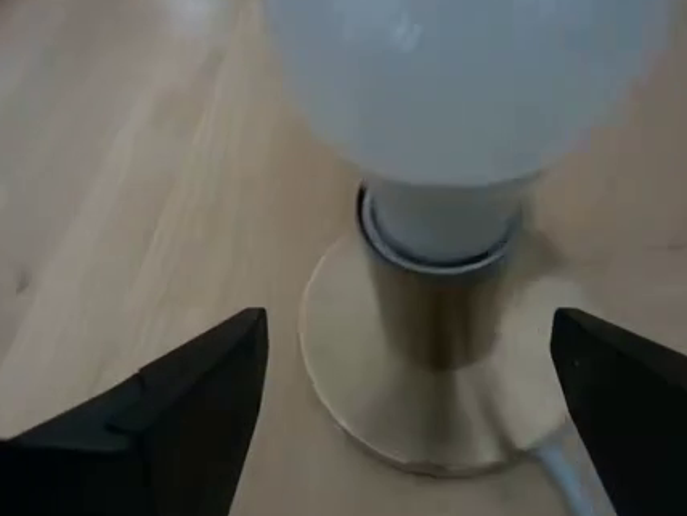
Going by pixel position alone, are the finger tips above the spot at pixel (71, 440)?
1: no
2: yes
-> 2
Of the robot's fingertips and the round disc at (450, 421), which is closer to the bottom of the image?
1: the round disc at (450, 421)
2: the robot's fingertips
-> 1
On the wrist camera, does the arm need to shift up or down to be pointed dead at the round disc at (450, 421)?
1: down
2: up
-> 1
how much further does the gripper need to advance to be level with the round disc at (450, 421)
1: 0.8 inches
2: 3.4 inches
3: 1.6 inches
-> 3
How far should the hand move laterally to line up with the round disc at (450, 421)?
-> right: 0.7 inches
